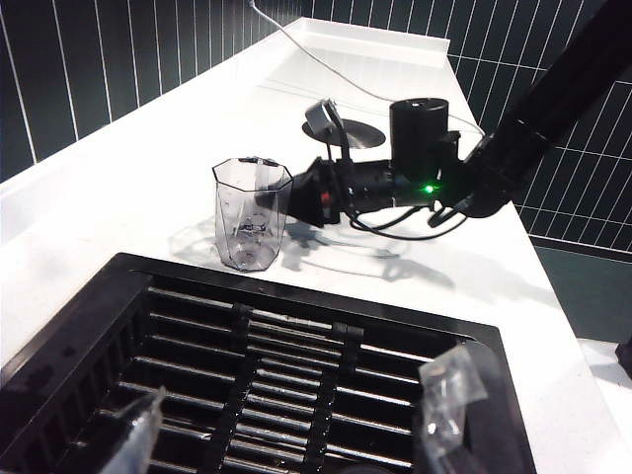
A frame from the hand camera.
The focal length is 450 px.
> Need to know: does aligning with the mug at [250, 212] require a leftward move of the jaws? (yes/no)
yes
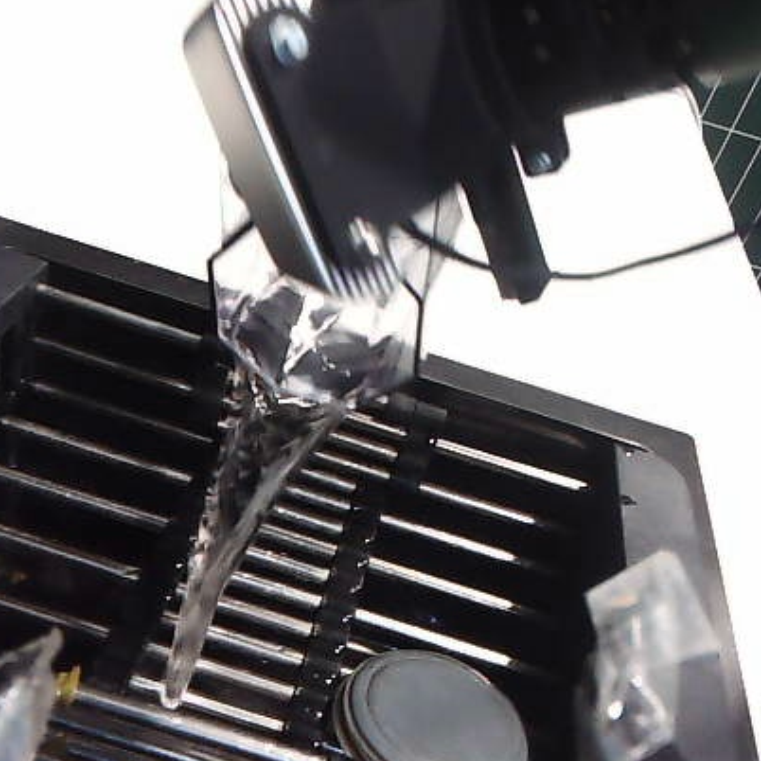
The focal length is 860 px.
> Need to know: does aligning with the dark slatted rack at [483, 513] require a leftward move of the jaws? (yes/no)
no
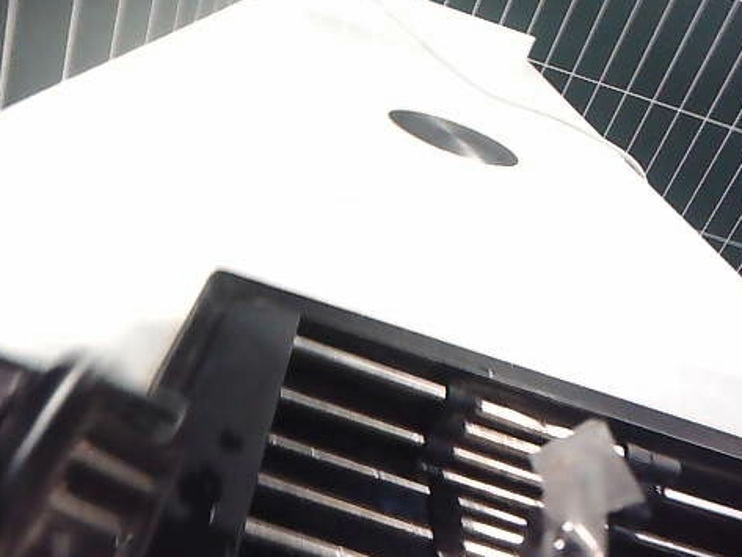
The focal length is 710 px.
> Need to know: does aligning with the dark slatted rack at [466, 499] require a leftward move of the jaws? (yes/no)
no
